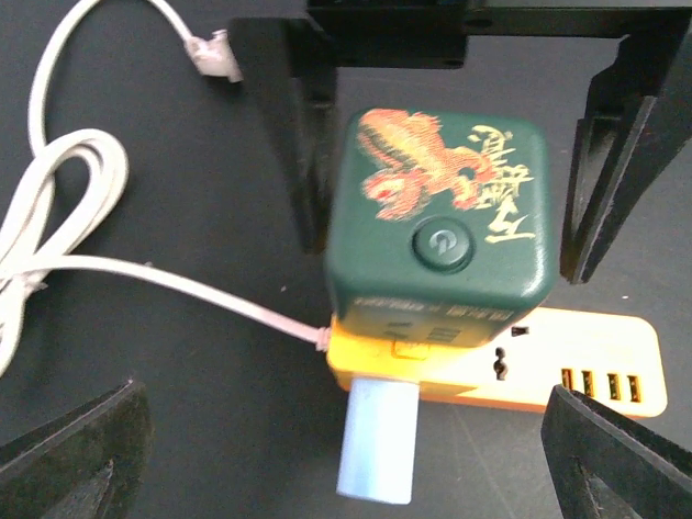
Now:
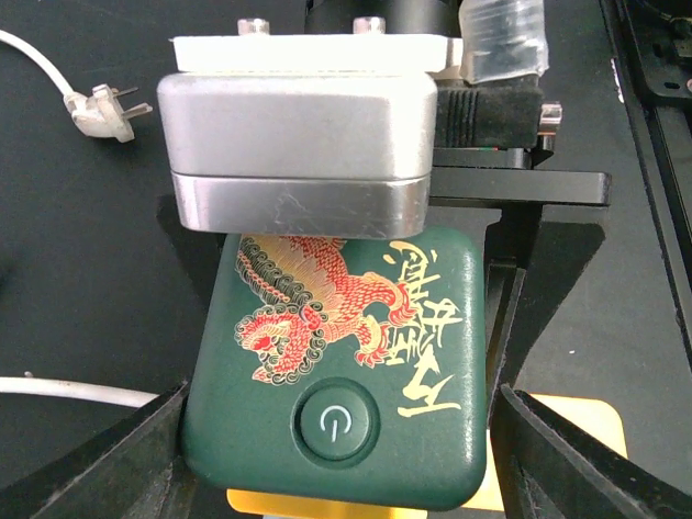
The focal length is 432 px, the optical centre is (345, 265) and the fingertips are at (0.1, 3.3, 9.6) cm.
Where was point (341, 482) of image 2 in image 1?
[448, 284]
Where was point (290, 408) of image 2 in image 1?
[407, 235]
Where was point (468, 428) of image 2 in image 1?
[540, 249]
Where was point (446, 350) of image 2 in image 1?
[522, 198]
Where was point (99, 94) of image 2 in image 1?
[219, 37]
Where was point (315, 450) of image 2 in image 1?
[429, 260]
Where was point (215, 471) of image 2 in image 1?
[356, 276]
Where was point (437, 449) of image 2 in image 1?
[518, 263]
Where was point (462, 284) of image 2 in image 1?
[533, 154]
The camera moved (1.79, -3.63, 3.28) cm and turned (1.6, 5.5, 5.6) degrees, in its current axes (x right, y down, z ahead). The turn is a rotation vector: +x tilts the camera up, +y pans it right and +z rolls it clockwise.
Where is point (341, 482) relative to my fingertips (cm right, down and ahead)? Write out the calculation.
In image 1: (448, 284)
Lens distortion: small
Corrected for the turn = (448, 284) rotated by (-1.6, -5.5, -5.6) degrees = (407, 288)
Disparity in y = 288 − 482 = -194 px
Pixels from centre = 288 − 265 = 23 px
Depth = (focal length × move down − pixels from centre × move ahead) / disparity = (432 × (-3.63) − 23 × 3.28) / (-194) = (-1568.16 − 75.44) / (-194) = -1643.6 / (-194) = 8.5 cm
Right of the camera = (x − centre x) × depth / focal length = (341 − 345) × 8.5 / 432 = -0.1 cm
Down from the camera = (y − centre y) × depth / focal length = (482 − 265) × 8.5 / 432 = 4.3 cm
Offset = (right, down, depth) − fingertips = (-0.1, 4.3, 8.5) − (0.1, 3.3, 9.6) = (-0.2, 1.0, -1.1) cm
Would the fingertips close on that exact spot? yes
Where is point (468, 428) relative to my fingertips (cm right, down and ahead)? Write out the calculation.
In image 1: (540, 249)
Lens distortion: small
Corrected for the turn = (540, 249) rotated by (-1.6, -5.5, -5.6) degrees = (490, 245)
Disparity in y = 245 − 428 = -183 px
Pixels from centre = 245 − 265 = -20 px
Depth = (focal length × move down − pixels from centre × move ahead) / disparity = (432 × (-3.63) − (-20) × 3.28) / (-183) = (-1568.16 − (-65.6)) / (-183) = -1502.56 / (-183) = 8.2 cm
Right of the camera = (x − centre x) × depth / focal length = (468 − 345) × 8.2 / 432 = 2.3 cm
Down from the camera = (y − centre y) × depth / focal length = (428 − 265) × 8.2 / 432 = 3.1 cm
Offset = (right, down, depth) − fingertips = (2.3, 3.1, 8.2) − (0.1, 3.3, 9.6) = (2.2, -0.2, -1.4) cm
Would the fingertips close on that exact spot? maybe
